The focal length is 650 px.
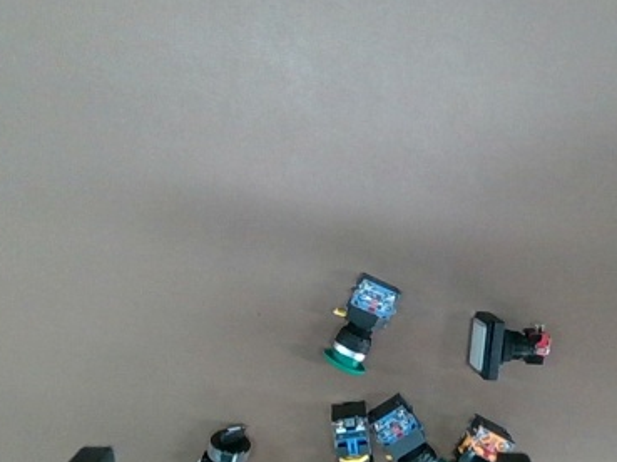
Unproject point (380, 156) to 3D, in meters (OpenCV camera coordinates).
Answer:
(0.060, -0.061, 0.529)

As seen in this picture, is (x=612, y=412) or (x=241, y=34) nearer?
(x=241, y=34)

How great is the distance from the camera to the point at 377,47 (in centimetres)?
51.7

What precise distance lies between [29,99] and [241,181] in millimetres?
181

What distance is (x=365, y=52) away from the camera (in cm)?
51.8

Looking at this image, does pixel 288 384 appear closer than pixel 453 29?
No

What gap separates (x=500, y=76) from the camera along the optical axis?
1.692 feet

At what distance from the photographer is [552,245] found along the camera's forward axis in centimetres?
53.4

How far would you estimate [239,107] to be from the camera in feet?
1.73

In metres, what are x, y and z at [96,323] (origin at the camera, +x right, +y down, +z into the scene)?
(-0.178, 0.078, 0.559)

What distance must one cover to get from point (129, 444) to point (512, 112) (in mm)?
432

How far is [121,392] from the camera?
567 mm

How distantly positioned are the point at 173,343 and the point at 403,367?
0.650 feet

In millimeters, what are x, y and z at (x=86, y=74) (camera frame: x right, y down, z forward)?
(-177, -125, 529)

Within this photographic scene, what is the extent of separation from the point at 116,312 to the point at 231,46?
0.24 metres

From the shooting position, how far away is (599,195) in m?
0.53

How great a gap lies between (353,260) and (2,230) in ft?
0.96

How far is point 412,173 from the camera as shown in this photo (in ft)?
1.74

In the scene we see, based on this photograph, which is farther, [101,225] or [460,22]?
[101,225]

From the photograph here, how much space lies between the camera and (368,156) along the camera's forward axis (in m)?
0.53

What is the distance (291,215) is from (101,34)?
20.8 cm
